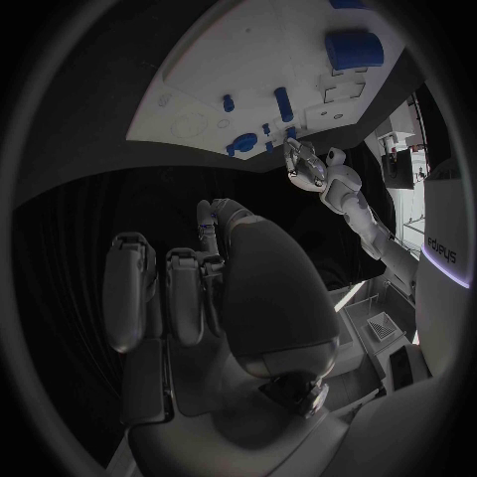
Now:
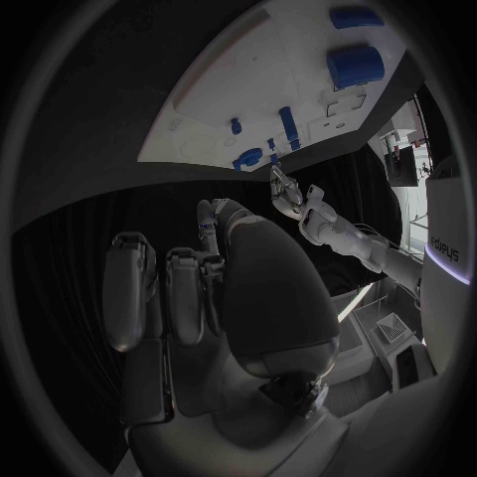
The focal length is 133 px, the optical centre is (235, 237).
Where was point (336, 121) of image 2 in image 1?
[334, 111]
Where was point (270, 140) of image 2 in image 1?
[265, 125]
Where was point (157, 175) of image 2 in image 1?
[147, 156]
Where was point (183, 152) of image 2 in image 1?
[174, 132]
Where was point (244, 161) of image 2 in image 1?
[238, 146]
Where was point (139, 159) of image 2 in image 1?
[128, 137]
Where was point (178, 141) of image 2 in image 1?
[168, 119]
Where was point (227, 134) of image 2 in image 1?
[219, 114]
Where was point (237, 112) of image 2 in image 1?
[229, 89]
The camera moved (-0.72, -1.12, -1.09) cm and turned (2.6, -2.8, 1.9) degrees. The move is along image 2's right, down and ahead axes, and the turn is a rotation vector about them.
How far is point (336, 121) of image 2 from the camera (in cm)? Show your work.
Match in image 1: (334, 111)
Lens distortion: too large to triangulate
Depth: about 19.3 cm
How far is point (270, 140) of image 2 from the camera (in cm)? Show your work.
Match in image 1: (265, 125)
Lens distortion: too large to triangulate
Depth: about 25.8 cm
